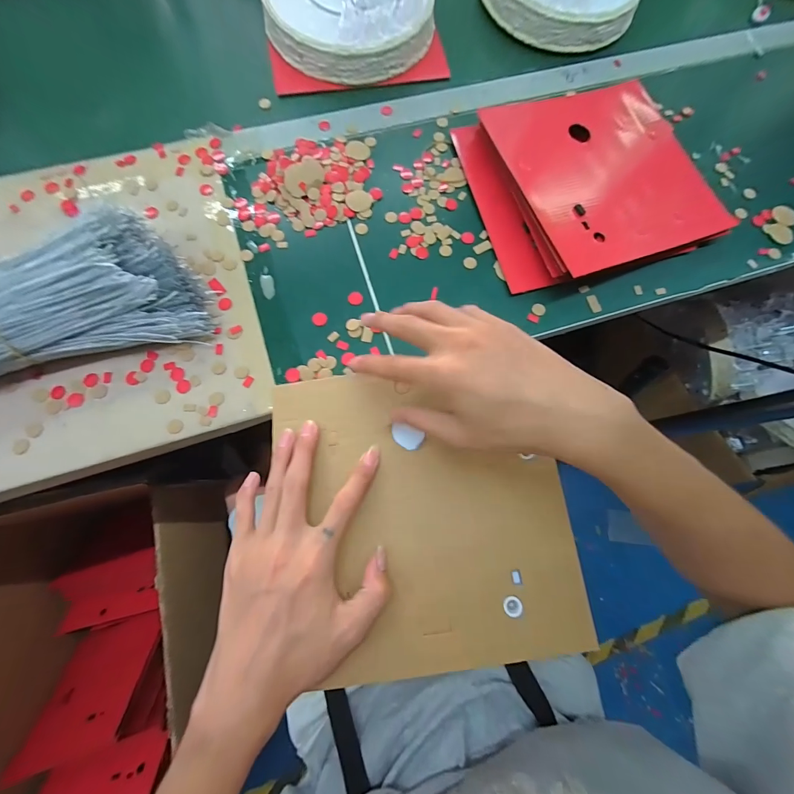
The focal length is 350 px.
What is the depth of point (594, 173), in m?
0.381
